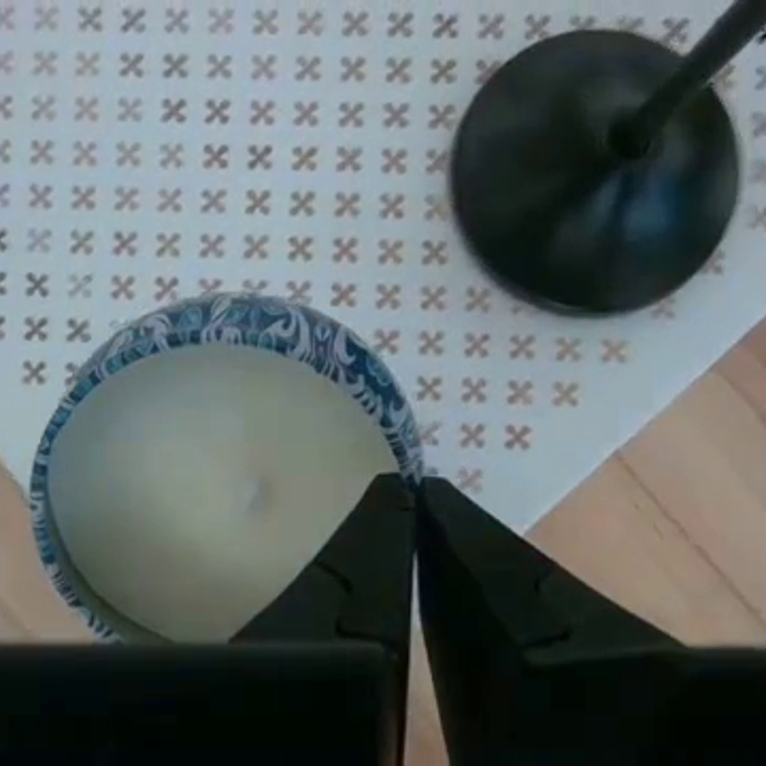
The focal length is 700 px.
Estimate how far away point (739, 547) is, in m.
0.324
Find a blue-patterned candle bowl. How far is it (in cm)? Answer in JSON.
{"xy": [273, 326], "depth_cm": 10.8}
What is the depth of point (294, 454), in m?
0.114
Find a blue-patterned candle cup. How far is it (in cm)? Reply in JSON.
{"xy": [230, 422], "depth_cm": 11.3}
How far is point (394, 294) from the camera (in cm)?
17.3
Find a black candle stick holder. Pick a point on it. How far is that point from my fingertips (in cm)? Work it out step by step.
Where the fingertips would meet: at (413, 504), depth: about 10.9 cm
Black candle stick holder: at (594, 158), depth: about 14.7 cm
Ahead = object depth - fingertip depth = 14.7 - 10.9 = 3.8 cm
Right of the fingertips: about 4.2 cm
Down from the fingertips: about -6.7 cm
Total distance = sqrt(ahead^2 + right^2 + down^2) = sqrt(3.8^2 + 4.2^2 + (-6.7)^2) = 8.8 cm
